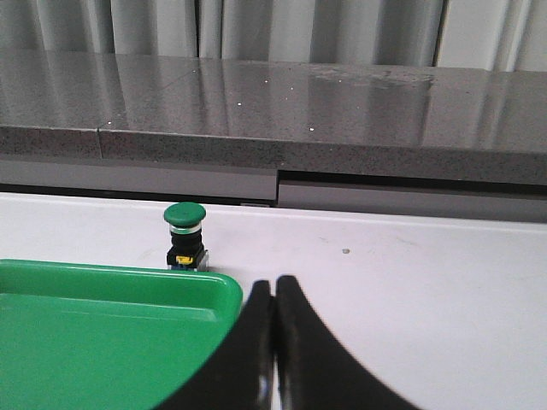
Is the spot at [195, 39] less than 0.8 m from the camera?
No
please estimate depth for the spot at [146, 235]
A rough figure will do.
Maybe 49 cm.
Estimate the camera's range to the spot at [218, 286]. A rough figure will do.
It's roughly 37 cm from the lens.
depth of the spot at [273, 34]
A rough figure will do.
About 102 cm.
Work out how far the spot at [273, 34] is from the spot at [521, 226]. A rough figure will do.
approx 72 cm
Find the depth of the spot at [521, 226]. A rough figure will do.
I'd estimate 53 cm.
